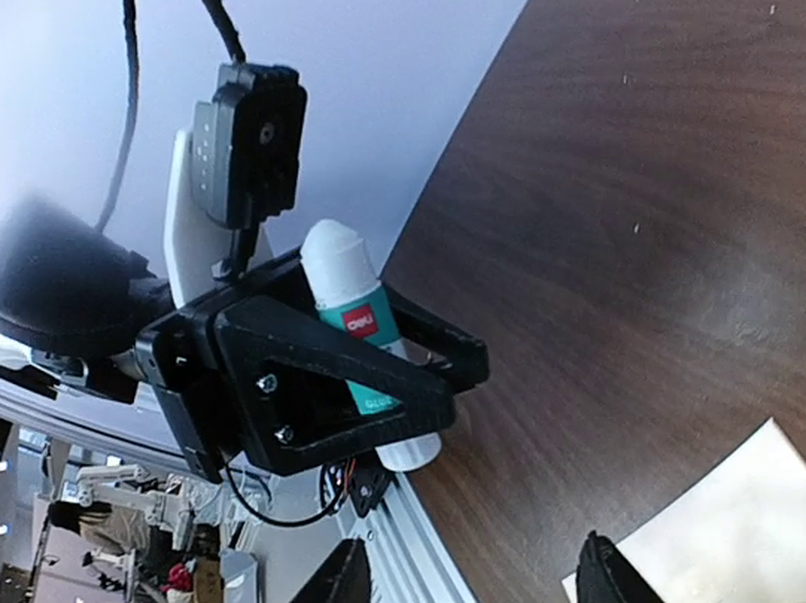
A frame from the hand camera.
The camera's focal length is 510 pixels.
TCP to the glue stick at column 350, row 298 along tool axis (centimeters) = 7.8
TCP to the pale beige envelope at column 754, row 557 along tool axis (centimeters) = 6.6
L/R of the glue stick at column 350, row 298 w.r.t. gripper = left
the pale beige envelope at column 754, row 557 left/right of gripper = right
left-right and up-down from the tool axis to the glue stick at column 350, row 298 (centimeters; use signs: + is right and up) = [-3.8, 2.4]
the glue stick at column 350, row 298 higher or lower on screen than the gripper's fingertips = higher
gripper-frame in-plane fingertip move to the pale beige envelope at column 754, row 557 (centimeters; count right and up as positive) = [13.9, -10.8]
